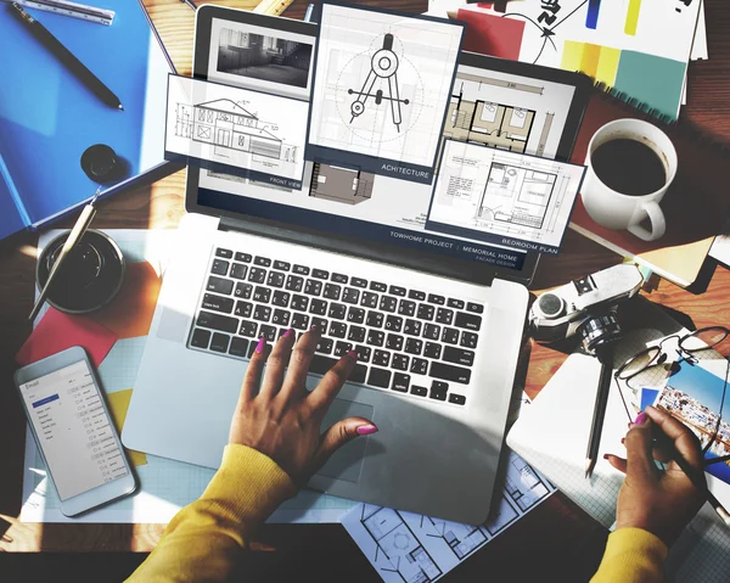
Input: Not the length, the width: how wide is the smartphone?
1: 41 mm 2: 72 mm
Output: 2
Input: The white coffee cup less wide than 30 mm?
1: No 2: Yes
Output: 1
Input: The smartphone, length end to end?
1: 91 mm 2: 148 mm 3: 241 mm 4: 56 mm
Output: 2
Input: How long is the laptop keyboard in actual size?
1: 564 mm 2: 262 mm 3: 1212 mm
Output: 2
Input: What is the maximum extent of the pencil @ <599, 408>?
1: 81 mm 2: 125 mm
Output: 2
Input: What's the camera depth reading for the pencil @ <599, 408>?
1: 854 mm 2: 1469 mm
Output: 1
